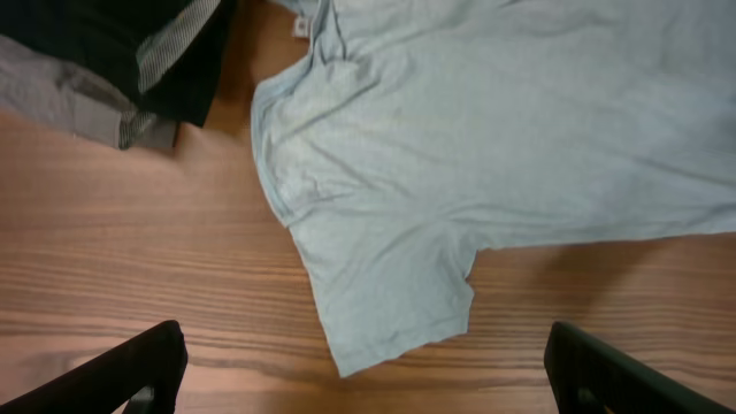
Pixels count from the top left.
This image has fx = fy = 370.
the grey garment at pixel (478, 124) fingertip range: 35.5 cm
